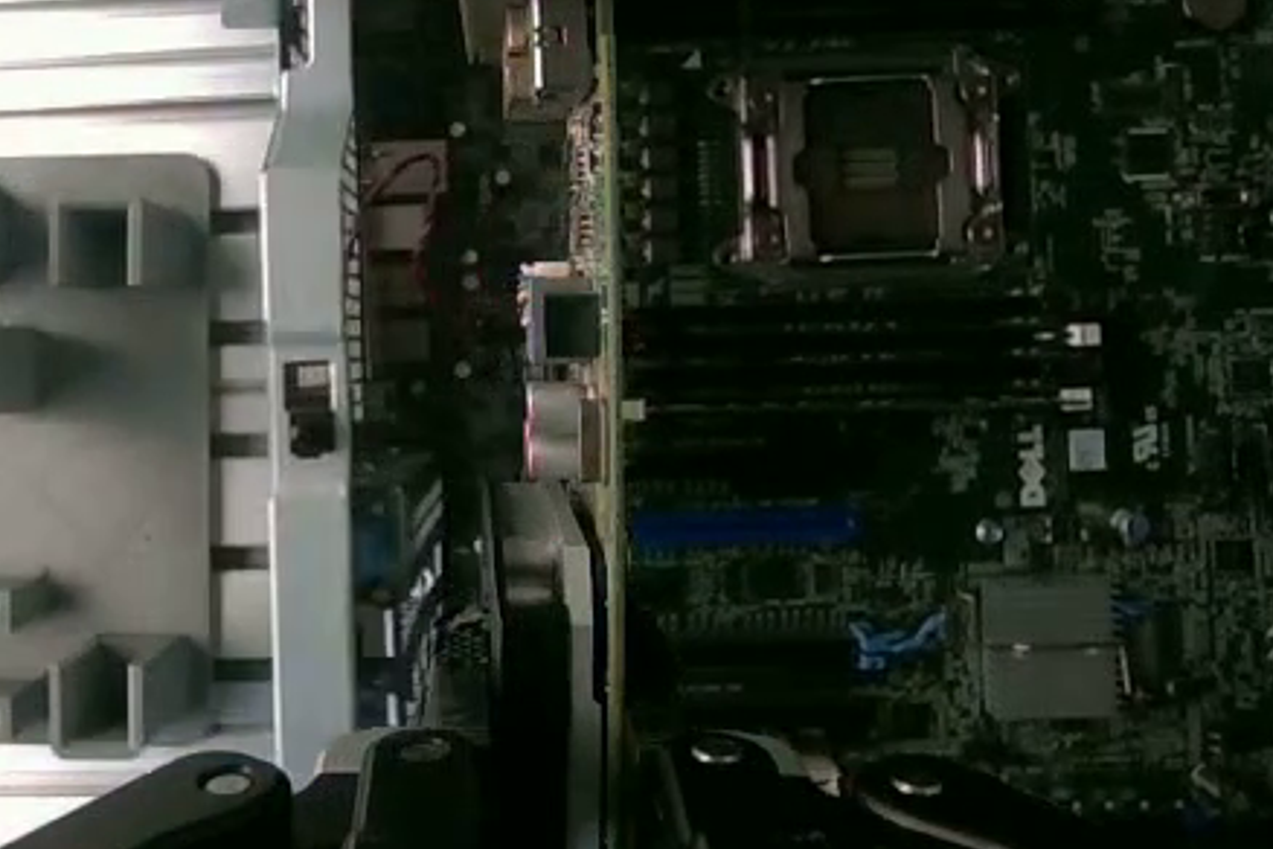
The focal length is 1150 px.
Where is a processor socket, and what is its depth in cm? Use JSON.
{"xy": [864, 155], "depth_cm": 37.6}
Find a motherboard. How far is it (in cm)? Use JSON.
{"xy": [960, 411], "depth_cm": 37.3}
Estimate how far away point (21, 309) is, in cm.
40.9
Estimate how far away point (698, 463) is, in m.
0.379
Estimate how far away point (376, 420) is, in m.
0.355
